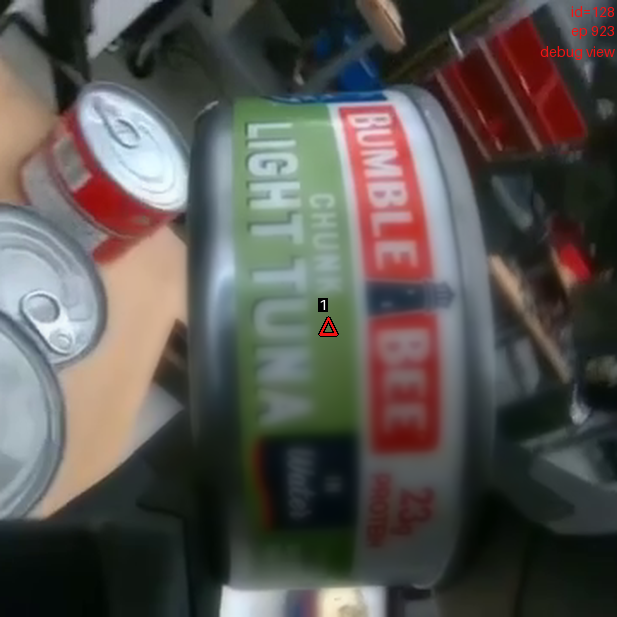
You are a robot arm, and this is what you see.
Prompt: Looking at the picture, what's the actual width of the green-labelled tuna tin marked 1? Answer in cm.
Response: The estimated width of the green-labelled tuna tin marked 1 is 3.6 cm.

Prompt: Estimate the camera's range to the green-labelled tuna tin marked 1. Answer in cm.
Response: The camera is separated from the green-labelled tuna tin marked 1 by 6.5 cm.

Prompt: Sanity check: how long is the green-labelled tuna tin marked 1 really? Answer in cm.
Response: The true length of the green-labelled tuna tin marked 1, not its pixel size, is 6.8 cm.

